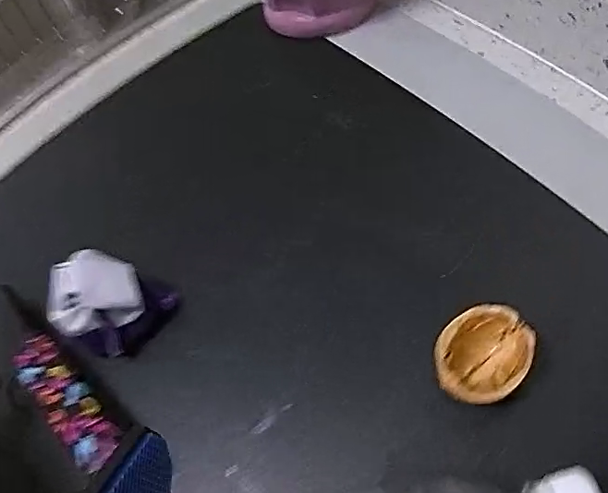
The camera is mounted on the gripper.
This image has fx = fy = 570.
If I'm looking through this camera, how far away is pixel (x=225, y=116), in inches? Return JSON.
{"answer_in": 12.6}
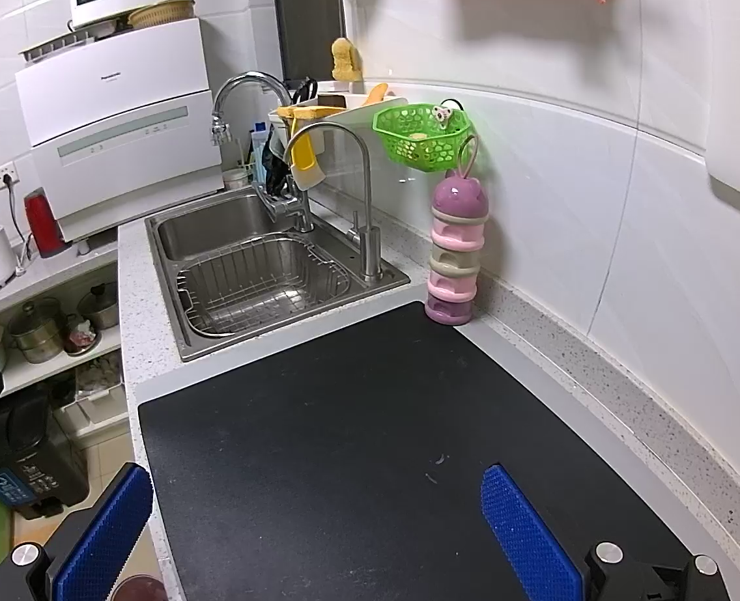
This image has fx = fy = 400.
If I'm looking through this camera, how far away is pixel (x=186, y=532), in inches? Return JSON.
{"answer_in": 12.2}
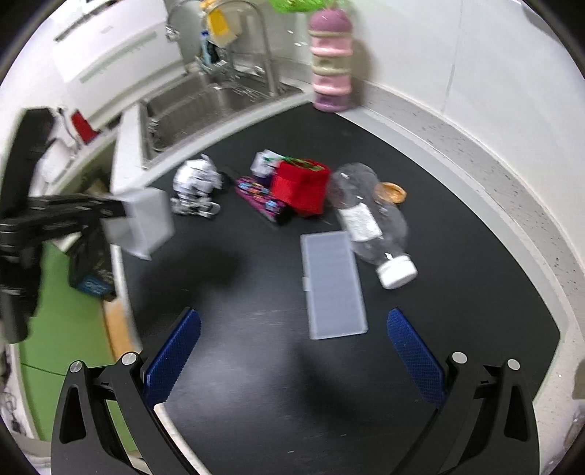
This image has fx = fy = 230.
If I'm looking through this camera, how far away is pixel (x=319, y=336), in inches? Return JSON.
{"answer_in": 7.5}
